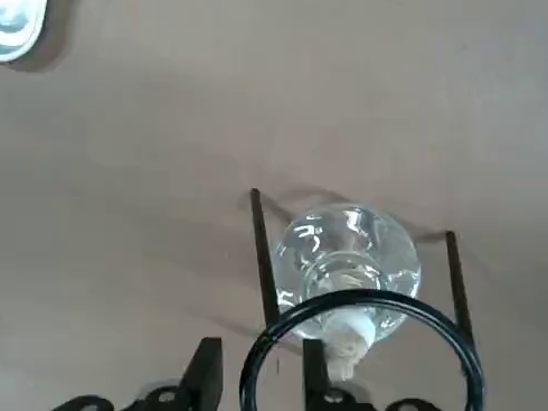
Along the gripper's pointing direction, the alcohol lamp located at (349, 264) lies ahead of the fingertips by 5.2 centimeters.
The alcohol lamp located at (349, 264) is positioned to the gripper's right.
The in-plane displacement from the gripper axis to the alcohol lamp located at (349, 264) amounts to 3.7 centimeters to the right and 2.4 centimeters up.
